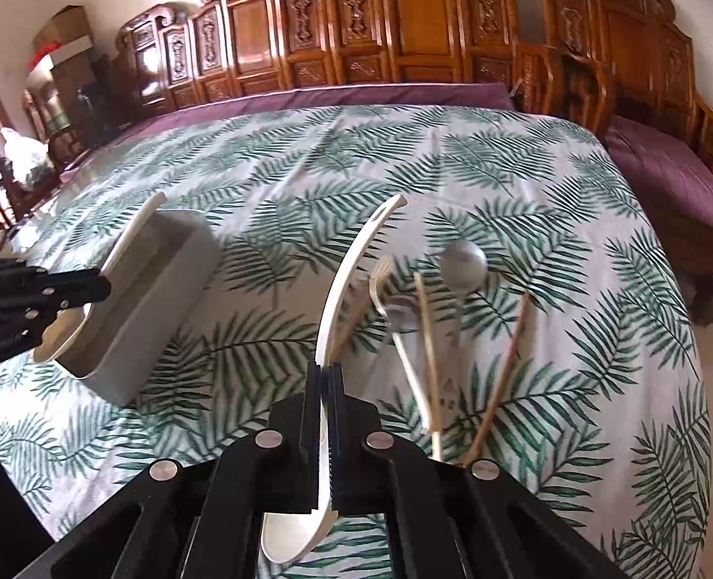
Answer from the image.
1. camera to the point at column 121, row 50 distance pls
Use cm.
120.6 cm
2. The point at column 150, row 403 is it farther from camera than the point at column 226, row 561?
yep
3. The point at column 283, row 451 — depth? Use cm.
7.6 cm
4. Judging from the image, how far is the point at column 283, row 451 from the point at column 315, row 35? Use cm.
141.5 cm
5. Estimate the camera's range to the point at column 114, row 227. Use cm.
44.1 cm
